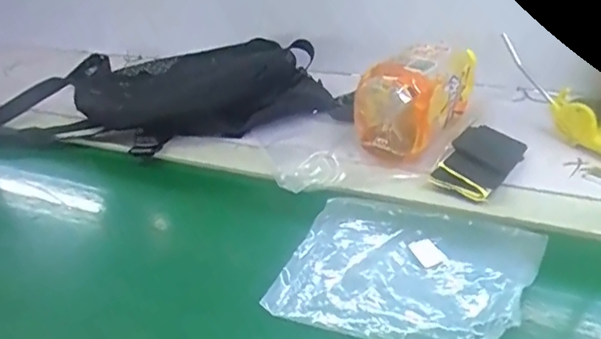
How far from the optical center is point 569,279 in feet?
1.387

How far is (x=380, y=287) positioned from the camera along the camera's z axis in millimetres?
423

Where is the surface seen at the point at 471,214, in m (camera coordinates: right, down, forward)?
(0.157, 0.041, 0.493)

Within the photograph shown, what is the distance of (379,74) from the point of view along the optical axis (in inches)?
21.63

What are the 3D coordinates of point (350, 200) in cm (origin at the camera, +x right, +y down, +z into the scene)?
(4.9, 3.1, 53.0)

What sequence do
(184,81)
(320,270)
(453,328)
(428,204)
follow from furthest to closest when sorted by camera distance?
1. (184,81)
2. (428,204)
3. (320,270)
4. (453,328)

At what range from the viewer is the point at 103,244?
2.216 feet

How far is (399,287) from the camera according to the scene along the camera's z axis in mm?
423

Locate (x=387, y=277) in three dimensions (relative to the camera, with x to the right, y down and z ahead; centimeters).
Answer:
(7.0, 8.7, 43.3)

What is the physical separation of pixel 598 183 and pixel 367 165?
0.222 meters

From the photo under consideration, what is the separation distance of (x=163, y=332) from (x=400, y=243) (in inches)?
16.32

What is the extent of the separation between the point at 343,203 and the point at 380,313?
0.480 feet

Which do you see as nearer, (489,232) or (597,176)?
(489,232)

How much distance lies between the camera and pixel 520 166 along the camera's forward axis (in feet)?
1.789

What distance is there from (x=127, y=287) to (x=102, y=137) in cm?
19.8

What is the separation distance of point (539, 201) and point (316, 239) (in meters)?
0.213

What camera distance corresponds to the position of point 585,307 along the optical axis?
39.2cm

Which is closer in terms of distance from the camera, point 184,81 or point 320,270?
point 320,270

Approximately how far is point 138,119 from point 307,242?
261mm

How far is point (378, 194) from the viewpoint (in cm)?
53.0

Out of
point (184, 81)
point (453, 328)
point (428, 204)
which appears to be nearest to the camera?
point (453, 328)

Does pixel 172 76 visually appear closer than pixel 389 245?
No

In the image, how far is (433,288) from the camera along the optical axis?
0.419 meters
